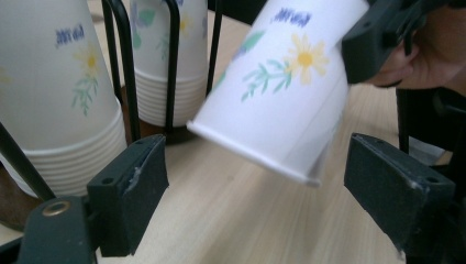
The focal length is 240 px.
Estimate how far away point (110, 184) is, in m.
0.063
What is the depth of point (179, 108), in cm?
21.4
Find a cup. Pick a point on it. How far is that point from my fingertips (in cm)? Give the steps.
Where the fingertips would meet: pixel (253, 148), depth ≈ 11.4 cm
Cup: pixel (269, 114), depth ≈ 9.0 cm
Ahead = object depth − fingertip depth = 9.0 − 11.4 = -2.4 cm
Right of the fingertips ≈ 0.4 cm
Down from the fingertips ≈ -1.4 cm
Straight-line distance = √(ahead² + right² + down²) = √((-2.4)² + 0.4² + (-1.4)²) = 2.8 cm
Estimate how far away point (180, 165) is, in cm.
21.2
